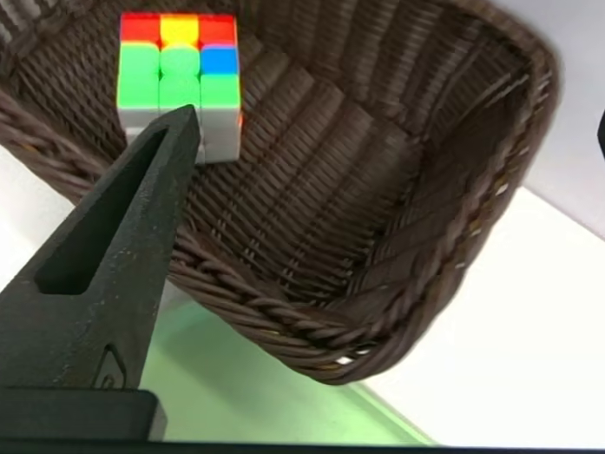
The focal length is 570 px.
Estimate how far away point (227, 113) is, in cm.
25.8
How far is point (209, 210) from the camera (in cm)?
29.9
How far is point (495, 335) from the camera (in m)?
0.304
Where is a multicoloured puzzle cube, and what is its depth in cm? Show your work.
Location: (180, 78)
Endpoints: (117, 87), (240, 90)
Size in the image = √((240 − 117)² + (90 − 87)²) = 123 px
Actual size ≈ 5.4 cm
Distance = focal length × actual size ÷ size in the image = 570 × 5.4 ÷ 123 = 25.0 cm
